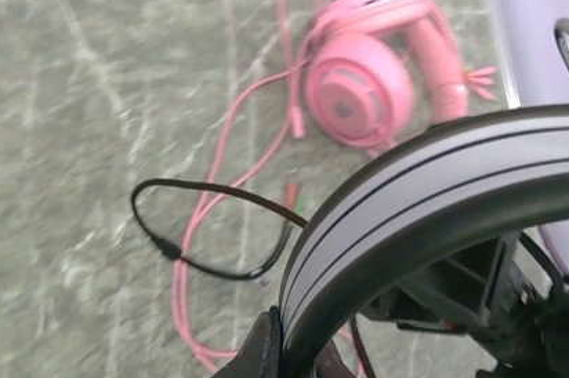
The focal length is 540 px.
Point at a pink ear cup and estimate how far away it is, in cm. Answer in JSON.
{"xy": [359, 88], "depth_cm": 47.3}
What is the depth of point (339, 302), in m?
0.10
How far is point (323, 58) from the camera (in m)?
0.48
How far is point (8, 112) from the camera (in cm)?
39.4
